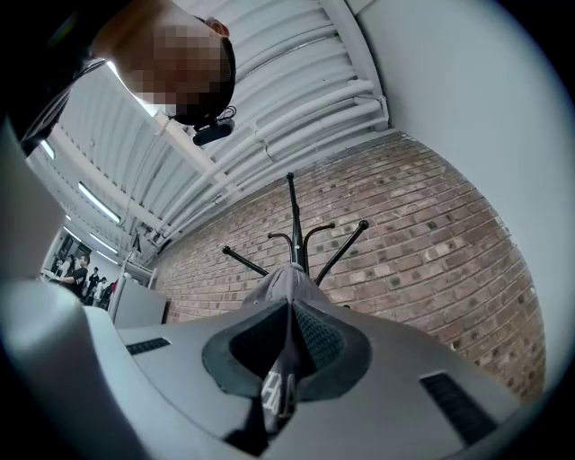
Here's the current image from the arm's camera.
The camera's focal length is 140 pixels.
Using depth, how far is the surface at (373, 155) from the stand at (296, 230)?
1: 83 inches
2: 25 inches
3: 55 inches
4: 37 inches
4
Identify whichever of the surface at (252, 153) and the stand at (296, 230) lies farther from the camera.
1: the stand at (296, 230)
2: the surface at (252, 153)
2
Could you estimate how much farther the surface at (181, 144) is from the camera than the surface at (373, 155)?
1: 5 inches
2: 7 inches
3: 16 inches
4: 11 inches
4
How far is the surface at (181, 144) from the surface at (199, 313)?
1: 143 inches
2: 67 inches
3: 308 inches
2
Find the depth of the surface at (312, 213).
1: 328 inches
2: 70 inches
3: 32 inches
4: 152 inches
3
